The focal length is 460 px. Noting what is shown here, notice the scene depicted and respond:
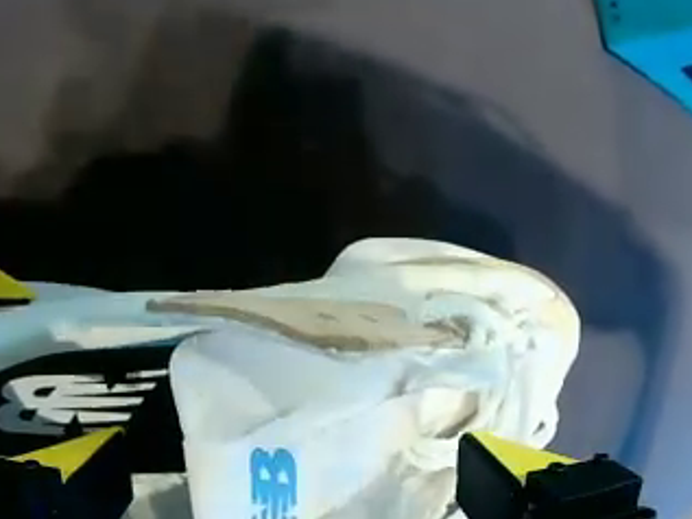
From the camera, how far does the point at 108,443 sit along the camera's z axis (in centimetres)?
9.0

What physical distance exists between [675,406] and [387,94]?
51.1 cm

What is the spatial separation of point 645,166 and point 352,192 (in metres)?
0.309

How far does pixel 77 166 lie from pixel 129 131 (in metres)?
0.025

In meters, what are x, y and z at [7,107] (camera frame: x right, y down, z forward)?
(-0.132, -0.062, 0.138)

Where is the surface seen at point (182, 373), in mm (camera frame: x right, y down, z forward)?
(-33, 23, 87)

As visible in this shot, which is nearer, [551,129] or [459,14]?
[459,14]

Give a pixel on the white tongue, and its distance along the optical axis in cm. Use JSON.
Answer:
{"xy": [289, 476], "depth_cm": 9.0}

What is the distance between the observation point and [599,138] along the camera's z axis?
0.309m

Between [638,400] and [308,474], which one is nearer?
[308,474]

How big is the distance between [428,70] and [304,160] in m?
0.091

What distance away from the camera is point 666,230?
1.239 feet

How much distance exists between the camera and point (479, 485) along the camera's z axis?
0.308ft

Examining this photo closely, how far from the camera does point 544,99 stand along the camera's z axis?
275 mm

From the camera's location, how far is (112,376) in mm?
123

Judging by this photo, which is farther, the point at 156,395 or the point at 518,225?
the point at 518,225

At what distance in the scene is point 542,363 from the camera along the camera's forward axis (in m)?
0.178

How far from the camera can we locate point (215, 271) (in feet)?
0.600
